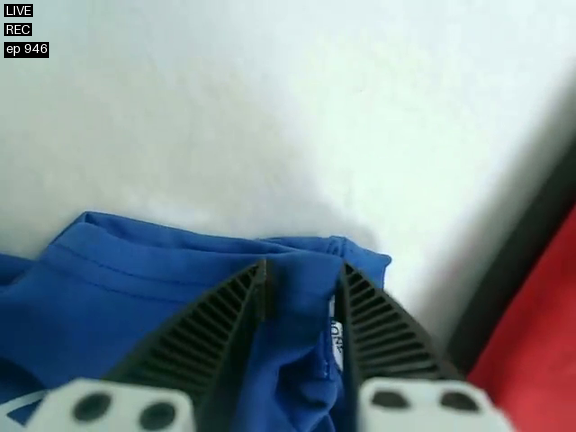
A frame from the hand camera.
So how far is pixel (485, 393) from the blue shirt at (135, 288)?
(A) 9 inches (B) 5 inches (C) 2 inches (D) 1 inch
B
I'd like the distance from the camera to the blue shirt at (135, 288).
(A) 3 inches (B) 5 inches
B
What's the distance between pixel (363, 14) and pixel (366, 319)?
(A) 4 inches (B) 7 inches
A
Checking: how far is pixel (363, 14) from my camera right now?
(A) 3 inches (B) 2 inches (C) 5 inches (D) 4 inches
C
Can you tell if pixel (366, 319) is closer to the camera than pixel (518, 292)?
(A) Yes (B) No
A
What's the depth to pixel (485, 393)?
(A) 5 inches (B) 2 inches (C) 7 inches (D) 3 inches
A
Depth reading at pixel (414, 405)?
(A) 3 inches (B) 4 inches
A
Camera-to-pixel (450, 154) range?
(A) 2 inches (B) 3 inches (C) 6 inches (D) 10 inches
C
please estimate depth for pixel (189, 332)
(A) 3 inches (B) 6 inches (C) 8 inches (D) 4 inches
D
